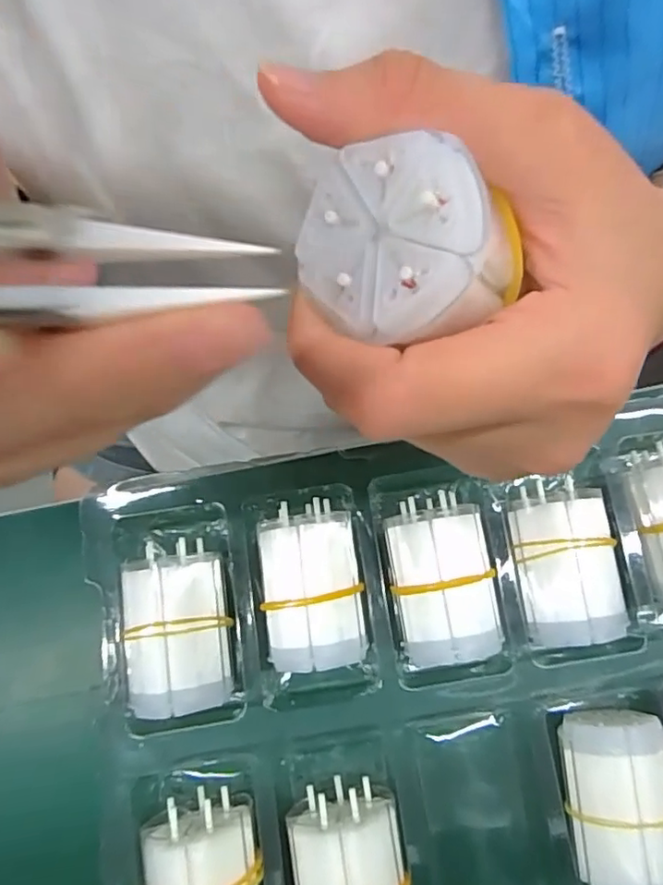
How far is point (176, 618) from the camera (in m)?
0.216
